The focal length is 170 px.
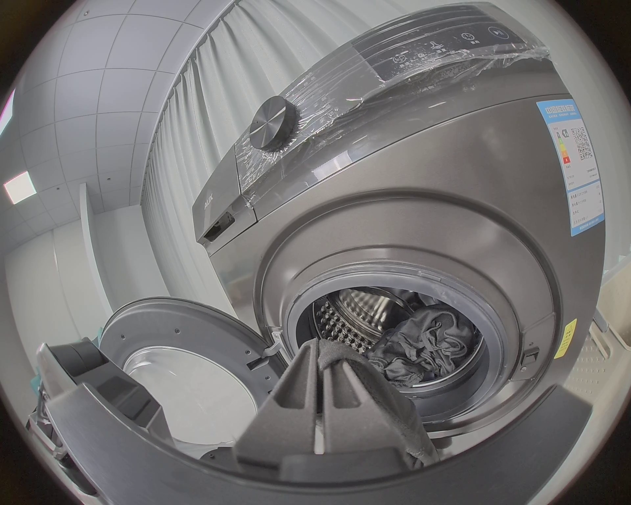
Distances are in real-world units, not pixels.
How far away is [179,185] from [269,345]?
6.119 ft

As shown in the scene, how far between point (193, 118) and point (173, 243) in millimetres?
1575

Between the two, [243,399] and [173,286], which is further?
[173,286]

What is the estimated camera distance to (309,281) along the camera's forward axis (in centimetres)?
21.2

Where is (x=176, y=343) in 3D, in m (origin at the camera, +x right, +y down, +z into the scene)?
(-0.244, 0.159, 0.225)

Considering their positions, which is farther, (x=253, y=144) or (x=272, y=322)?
(x=272, y=322)

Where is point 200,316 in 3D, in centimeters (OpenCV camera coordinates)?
(-19.8, 11.0, 24.8)

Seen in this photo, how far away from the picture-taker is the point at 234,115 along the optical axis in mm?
811

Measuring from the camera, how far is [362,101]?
0.10 m

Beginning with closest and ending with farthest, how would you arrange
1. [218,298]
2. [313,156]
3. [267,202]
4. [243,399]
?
1. [313,156]
2. [267,202]
3. [243,399]
4. [218,298]

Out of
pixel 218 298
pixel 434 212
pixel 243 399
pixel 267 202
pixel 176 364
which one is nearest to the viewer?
pixel 434 212

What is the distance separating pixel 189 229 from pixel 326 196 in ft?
5.95

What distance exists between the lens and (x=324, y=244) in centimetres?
18.8

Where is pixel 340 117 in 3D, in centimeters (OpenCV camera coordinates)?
(2.0, -11.0, 11.7)

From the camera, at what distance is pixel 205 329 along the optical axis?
244 millimetres

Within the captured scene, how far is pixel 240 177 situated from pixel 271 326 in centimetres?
26.3

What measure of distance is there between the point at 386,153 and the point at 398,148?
10 millimetres

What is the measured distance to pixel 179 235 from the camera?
65.01 inches

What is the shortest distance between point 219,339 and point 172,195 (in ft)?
6.78

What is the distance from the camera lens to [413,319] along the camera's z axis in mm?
357

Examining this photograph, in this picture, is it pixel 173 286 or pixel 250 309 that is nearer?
pixel 250 309

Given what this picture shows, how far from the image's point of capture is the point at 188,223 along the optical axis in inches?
56.26

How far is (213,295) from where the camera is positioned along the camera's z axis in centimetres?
154.8
